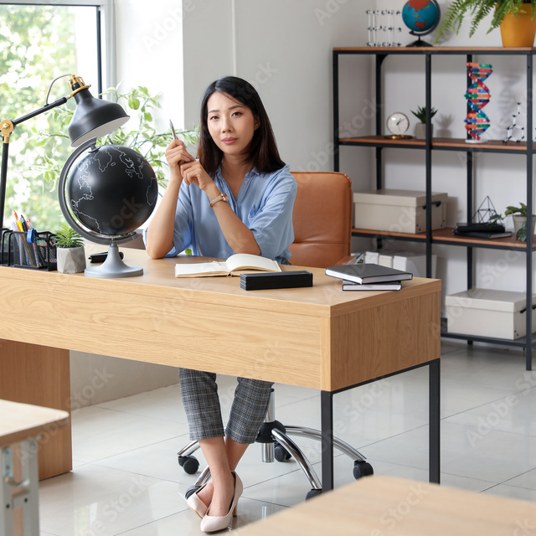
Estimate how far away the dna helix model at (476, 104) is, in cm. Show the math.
Edges: (479, 63), (476, 143)
Real span: about 38.9 cm
Apparent span = sqrt((479 - 476)^2 + (143 - 63)^2) = 80 px
Focal length: about 1000 px
Depth = focal length * real span / apparent span = 1000 * 38.9 / 80 = 486.2 cm
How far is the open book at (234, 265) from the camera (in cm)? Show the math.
Edges: (174, 268), (275, 261)
Real span: about 28.1 cm
Apparent span = sqrt((275 - 174)^2 + (268 - 261)^2) = 101 px
Depth = focal length * real span / apparent span = 1000 * 28.1 / 101 = 278.2 cm
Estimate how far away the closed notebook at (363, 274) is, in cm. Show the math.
Edges: (325, 273), (412, 273)
Real span: about 22.4 cm
Apparent span = 412 - 325 = 87 px
Depth = focal length * real span / apparent span = 1000 * 22.4 / 87 = 257.5 cm
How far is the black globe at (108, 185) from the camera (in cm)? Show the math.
Edges: (107, 144), (106, 243)
Real span: about 27.4 cm
Apparent span = sqrt((107 - 106)^2 + (243 - 144)^2) = 99 px
Depth = focal length * real span / apparent span = 1000 * 27.4 / 99 = 276.8 cm
